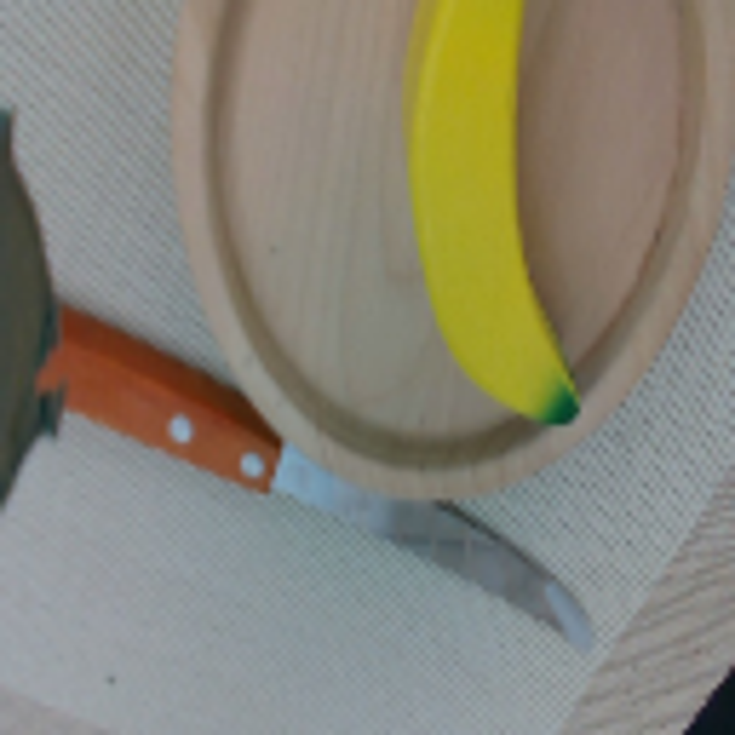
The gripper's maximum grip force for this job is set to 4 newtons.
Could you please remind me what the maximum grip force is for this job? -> The maximum grip force is set to 4 newtons.
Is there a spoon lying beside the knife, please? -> No, there isn't.
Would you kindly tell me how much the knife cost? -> I'm afraid I can't tell what the knife cost from a photo.
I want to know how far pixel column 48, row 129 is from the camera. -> 0.164m.
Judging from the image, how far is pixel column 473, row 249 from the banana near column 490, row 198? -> 0.009m.
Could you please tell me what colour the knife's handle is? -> Orange-brown
